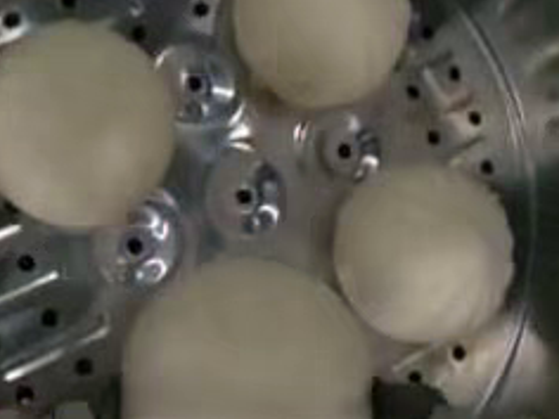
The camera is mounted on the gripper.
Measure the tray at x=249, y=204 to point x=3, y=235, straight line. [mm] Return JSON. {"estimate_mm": 100}
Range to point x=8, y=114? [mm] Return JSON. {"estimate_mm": 258}
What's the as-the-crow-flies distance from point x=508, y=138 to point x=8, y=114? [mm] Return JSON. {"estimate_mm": 217}
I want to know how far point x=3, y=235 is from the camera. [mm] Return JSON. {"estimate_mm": 296}
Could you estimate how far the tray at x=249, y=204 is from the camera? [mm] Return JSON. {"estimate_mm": 324}
